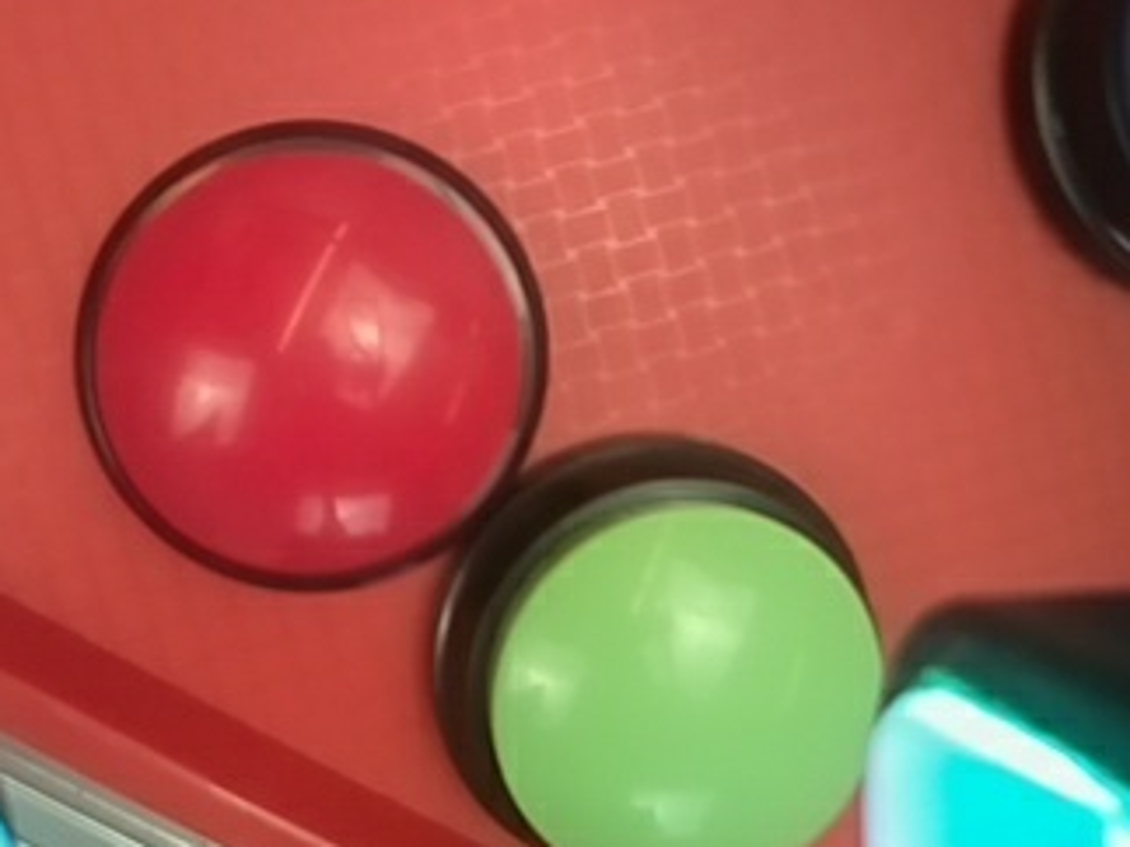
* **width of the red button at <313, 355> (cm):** 8
